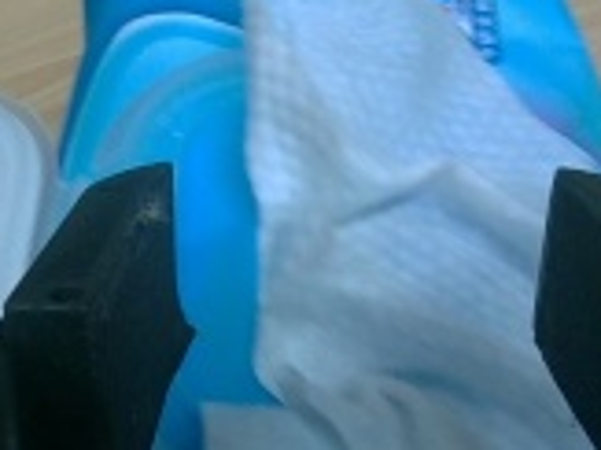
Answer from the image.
The spot at pixel x=108, y=245 is how far from the camera? Measure in meters. Just the number.
0.083

The spot at pixel x=558, y=5 is how far from the camera? Measure in meters. Just the number.
0.181

The spot at pixel x=447, y=300 is how far from the camera? Measure in meters. Just the number.
0.128

